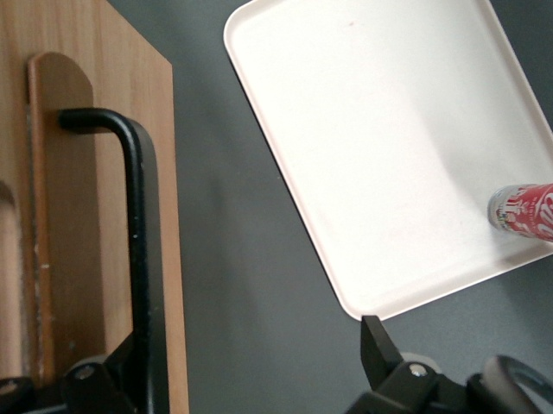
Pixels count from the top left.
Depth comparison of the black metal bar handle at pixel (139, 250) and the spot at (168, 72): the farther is the spot at (168, 72).
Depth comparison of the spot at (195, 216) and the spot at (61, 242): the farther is the spot at (195, 216).
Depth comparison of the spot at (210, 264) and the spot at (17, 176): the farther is the spot at (210, 264).
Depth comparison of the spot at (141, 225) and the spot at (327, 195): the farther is the spot at (327, 195).
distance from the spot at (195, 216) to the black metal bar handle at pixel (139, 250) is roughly 29 cm
